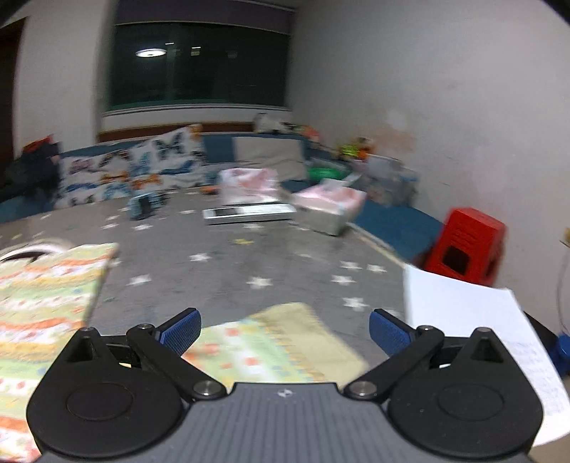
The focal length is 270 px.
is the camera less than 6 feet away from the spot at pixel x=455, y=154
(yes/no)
Yes
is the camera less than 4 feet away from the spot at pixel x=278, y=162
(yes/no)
No
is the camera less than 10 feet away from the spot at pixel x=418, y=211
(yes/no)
Yes
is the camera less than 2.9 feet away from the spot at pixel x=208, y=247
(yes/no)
Yes
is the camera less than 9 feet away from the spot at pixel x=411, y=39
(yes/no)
Yes
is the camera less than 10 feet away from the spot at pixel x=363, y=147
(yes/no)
Yes
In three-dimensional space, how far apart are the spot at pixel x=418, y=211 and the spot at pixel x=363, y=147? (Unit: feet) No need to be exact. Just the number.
2
